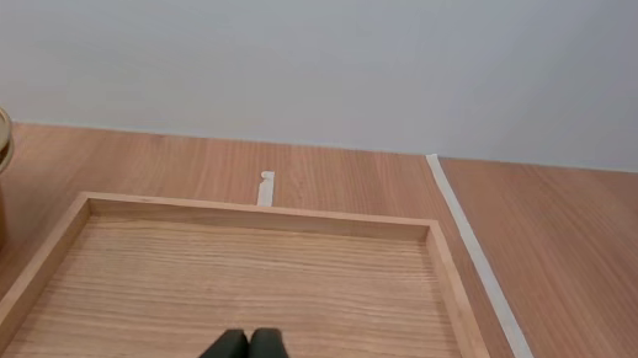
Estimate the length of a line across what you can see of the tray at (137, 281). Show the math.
True size ≈ 26.0 cm
Edge pixels: (1, 301), (478, 330)
Size in pixels = √((478 − 1)² + (330 − 301)²) = 478 px
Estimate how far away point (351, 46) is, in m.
0.425
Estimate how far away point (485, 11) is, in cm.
41.0
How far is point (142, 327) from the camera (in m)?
0.266
